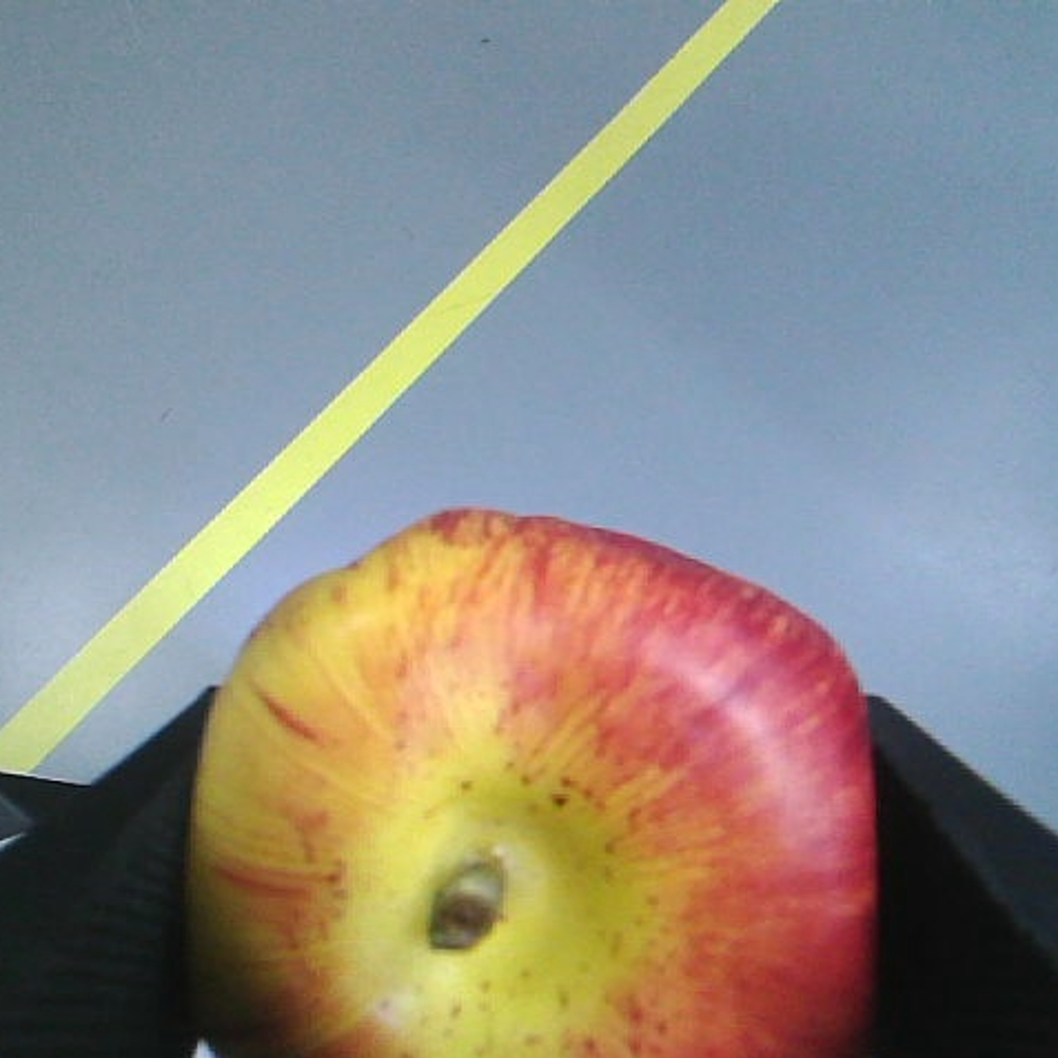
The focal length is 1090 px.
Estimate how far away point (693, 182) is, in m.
1.397
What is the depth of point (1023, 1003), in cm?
7.7
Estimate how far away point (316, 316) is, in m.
1.297
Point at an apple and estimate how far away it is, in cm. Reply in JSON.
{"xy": [535, 786], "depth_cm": 9.2}
